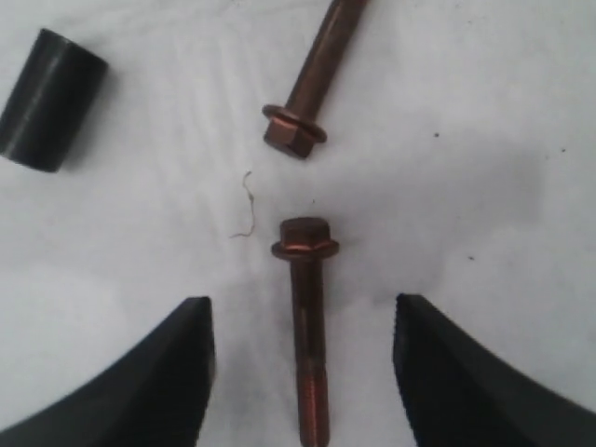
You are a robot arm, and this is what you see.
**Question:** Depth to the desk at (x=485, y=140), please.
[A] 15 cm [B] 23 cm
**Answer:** A

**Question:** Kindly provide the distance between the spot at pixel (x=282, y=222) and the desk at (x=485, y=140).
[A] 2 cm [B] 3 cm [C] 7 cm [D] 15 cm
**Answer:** C

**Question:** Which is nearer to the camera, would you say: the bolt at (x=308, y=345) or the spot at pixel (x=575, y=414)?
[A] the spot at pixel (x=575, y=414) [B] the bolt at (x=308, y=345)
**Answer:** A

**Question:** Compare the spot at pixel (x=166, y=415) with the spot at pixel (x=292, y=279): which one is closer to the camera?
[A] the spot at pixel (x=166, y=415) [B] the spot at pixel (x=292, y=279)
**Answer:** A

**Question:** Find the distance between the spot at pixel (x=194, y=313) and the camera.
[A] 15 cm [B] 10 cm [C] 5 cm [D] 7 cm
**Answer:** B

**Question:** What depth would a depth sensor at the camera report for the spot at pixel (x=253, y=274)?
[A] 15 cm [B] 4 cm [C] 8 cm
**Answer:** A

